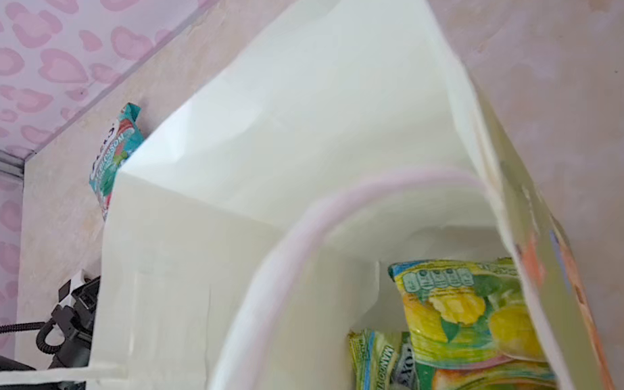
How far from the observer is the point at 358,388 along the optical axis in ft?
0.891

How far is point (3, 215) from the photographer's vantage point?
851 millimetres

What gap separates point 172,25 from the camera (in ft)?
2.240

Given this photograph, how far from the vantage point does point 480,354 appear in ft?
0.788

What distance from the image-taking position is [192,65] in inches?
24.16

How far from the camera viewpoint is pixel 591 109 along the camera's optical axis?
341 mm

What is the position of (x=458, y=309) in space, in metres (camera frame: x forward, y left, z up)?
(0.252, -0.080, -0.060)

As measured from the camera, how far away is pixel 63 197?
733 mm

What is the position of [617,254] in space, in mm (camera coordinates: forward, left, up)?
(305, -192, -38)

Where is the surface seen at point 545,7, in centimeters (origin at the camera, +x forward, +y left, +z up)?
(38.2, -17.0, 12.4)

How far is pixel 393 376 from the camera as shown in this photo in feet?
0.889

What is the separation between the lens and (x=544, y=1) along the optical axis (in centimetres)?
38.3
